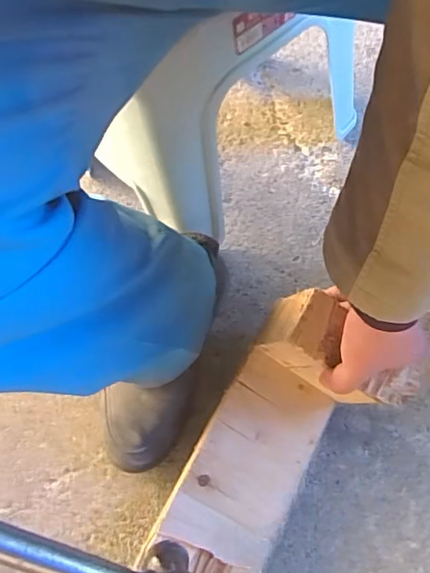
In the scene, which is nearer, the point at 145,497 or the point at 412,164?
the point at 412,164

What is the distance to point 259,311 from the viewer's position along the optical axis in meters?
0.657

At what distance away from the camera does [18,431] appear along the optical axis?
0.620 metres

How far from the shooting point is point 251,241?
27.39 inches

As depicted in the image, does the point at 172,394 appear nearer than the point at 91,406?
Yes

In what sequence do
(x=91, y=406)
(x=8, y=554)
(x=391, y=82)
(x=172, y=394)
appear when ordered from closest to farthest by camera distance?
(x=8, y=554), (x=391, y=82), (x=172, y=394), (x=91, y=406)

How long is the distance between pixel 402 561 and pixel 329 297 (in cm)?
29.3

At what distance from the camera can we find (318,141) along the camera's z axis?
0.753m

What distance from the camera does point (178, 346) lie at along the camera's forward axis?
51.5 centimetres

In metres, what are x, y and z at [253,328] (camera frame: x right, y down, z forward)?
(0.050, 0.053, 0.650)

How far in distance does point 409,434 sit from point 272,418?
16.2cm

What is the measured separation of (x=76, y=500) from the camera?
58.4 centimetres

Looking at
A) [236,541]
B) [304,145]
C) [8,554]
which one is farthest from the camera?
[304,145]

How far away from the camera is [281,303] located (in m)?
0.557

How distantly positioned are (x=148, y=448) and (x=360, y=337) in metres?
0.266

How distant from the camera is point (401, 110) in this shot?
0.293 metres

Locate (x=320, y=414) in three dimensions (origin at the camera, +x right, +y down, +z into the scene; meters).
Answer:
(0.119, 0.144, 0.566)

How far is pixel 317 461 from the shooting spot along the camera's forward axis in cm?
56.7

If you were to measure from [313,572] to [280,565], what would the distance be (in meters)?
0.035

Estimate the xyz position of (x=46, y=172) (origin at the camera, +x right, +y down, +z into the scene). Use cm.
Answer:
(-9.1, -6.2, 29.9)

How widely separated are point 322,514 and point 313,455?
0.203ft

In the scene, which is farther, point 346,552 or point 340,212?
point 346,552

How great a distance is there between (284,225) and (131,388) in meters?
0.294
